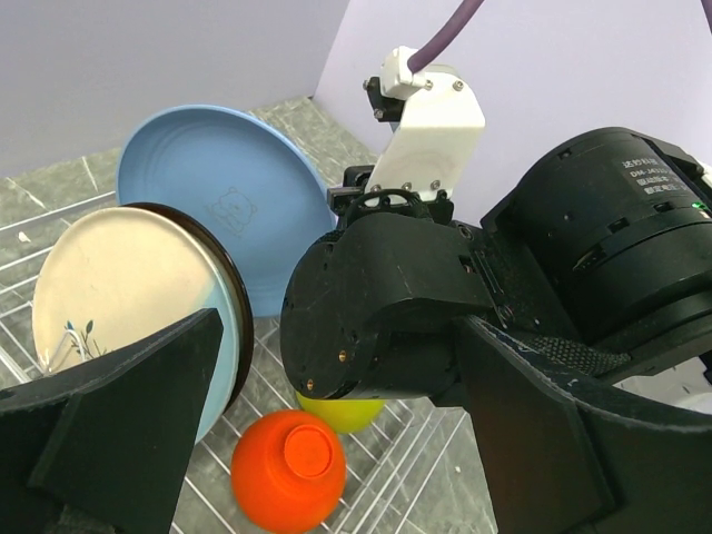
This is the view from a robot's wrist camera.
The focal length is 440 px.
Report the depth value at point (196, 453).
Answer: ~418 millimeters
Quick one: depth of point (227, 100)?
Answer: ~738 millimeters
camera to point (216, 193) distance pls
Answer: ~368 millimeters
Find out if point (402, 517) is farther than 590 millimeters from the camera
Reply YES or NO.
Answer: NO
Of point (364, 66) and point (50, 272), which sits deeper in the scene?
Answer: point (364, 66)
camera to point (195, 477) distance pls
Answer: ~405 millimeters
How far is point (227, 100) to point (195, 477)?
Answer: ~590 millimeters
